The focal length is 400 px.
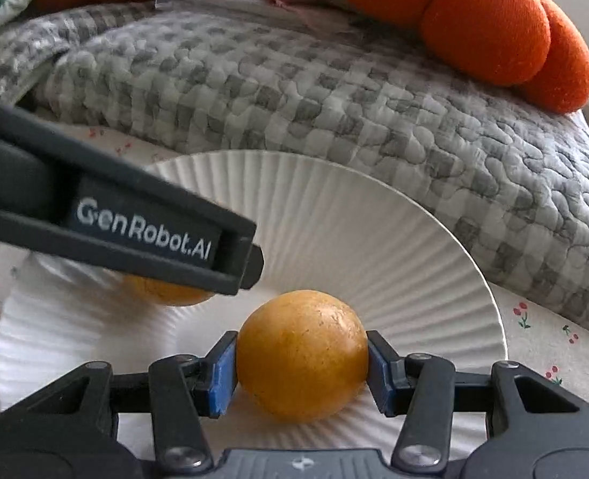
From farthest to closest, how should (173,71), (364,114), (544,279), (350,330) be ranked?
(173,71)
(364,114)
(544,279)
(350,330)

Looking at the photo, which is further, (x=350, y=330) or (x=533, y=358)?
(x=533, y=358)

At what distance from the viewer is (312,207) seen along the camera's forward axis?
0.218m

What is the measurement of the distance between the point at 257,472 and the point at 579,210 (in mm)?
255

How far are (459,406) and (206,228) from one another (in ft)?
0.243

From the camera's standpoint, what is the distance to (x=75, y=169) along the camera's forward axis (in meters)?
0.056

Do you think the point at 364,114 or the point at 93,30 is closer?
the point at 364,114

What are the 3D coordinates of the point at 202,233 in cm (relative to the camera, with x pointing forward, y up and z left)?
(8.3, 0.1, 2.0)

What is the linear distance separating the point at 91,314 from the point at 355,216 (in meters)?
0.141

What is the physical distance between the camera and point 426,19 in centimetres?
28.1

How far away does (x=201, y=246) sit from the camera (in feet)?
0.273

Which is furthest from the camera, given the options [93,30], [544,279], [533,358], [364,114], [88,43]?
[93,30]

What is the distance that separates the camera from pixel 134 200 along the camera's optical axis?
66 millimetres

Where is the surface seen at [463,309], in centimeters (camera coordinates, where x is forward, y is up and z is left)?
(16.4, -3.1, -7.5)

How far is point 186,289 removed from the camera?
0.486 feet

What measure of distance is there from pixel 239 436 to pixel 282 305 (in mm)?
60

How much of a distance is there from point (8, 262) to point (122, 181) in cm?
20.9

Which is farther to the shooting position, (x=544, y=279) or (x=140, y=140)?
(x=140, y=140)

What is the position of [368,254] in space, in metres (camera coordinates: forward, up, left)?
(0.201, -0.007, -0.037)

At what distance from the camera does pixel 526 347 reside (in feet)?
0.641

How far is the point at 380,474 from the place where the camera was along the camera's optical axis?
0.052 metres

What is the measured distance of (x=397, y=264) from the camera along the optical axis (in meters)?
0.193

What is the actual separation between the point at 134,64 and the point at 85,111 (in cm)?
6.6
